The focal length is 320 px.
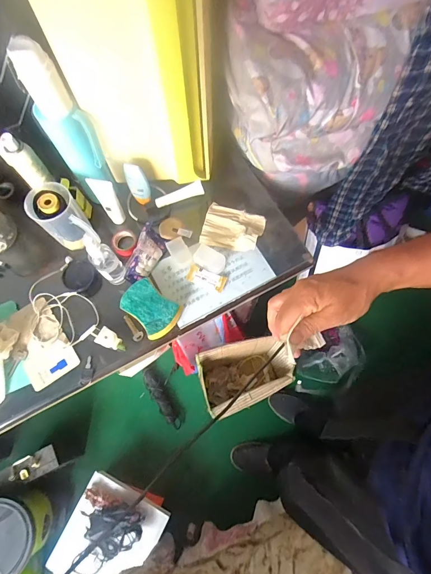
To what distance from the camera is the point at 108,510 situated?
1004mm

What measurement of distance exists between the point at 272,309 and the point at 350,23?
0.41m

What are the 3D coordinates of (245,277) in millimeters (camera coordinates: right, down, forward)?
(58, -19, 618)

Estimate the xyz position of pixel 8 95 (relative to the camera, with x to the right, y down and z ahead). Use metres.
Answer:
(-0.388, -0.360, 0.597)

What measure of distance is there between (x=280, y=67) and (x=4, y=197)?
24.17 inches

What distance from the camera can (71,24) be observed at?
1.474ft

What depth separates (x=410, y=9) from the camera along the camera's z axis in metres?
0.44

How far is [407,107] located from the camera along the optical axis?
476 millimetres

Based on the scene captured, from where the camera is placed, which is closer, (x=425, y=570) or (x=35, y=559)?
(x=425, y=570)

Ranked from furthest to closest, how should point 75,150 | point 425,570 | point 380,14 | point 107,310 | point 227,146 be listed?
point 227,146, point 107,310, point 75,150, point 380,14, point 425,570

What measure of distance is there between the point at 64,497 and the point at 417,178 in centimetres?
155.1

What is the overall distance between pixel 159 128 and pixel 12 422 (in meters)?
0.59

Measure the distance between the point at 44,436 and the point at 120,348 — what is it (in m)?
0.90

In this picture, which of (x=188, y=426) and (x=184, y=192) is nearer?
(x=184, y=192)

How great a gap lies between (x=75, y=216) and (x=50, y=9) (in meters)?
0.28

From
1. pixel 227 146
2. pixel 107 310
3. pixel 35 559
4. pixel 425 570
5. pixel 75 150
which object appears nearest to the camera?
pixel 425 570

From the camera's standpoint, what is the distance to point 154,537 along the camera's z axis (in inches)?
39.82

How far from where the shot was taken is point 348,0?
40.6cm

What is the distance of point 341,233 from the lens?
2.516 feet

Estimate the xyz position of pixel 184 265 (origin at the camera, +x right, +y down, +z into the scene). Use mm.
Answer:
(-60, -42, 621)

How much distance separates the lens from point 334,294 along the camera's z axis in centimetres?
36.9

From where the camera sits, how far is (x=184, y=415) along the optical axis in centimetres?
130.9

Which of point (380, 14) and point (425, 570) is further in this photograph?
point (380, 14)
